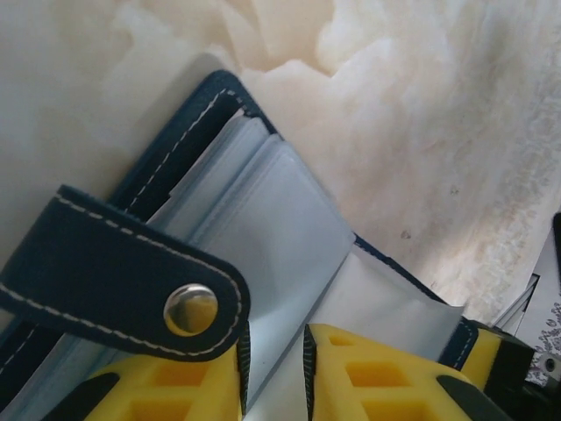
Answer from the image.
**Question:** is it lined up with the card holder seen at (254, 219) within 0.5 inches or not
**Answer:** Nope

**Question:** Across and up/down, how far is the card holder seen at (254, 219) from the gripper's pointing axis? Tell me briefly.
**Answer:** It's 6 millimetres left and 32 millimetres up.

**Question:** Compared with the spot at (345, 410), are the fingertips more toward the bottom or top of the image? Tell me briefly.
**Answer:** The fingertips are nearer the top of the image than the spot at (345, 410).

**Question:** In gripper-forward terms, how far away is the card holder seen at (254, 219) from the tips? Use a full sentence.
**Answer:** The remaining forward travel before the fingers are even with the card holder seen at (254, 219) is 9 millimetres.

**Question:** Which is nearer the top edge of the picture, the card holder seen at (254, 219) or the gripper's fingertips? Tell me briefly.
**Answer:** The card holder seen at (254, 219) is closer to the top edge than the gripper's fingertips.

